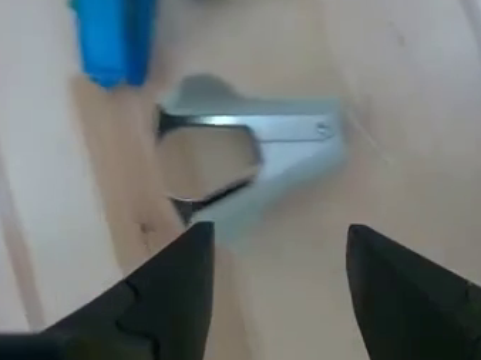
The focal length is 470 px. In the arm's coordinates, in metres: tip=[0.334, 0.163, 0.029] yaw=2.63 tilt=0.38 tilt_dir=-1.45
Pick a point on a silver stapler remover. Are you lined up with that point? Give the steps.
Silver stapler remover: pixel (292, 127)
Spot straight below the gripper: (301, 214)
Error right in the image ≈ -0.002 m
Error up in the image ≈ 0.028 m
Image right, in the arm's axes = (cos(yaw), sin(yaw)) = (cos(2.63), sin(2.63)) = (-0.872, 0.490)
Image up, in the arm's axes = (-sin(yaw), cos(yaw)) = (-0.490, -0.872)
Move = error right × image right + error up × image up = -0.002 × (-0.872, 0.490) + 0.028 × (-0.490, -0.872) = (-0.012, -0.025) m
Target = tip + move = (0.334, 0.163) + (-0.012, -0.025) = (0.322, 0.138) m
Length of the move = √((-0.012)² + (-0.025)²) = 0.028 m
Lined up (within 0.02 m)? 0.028 ≥ 0.02, so no
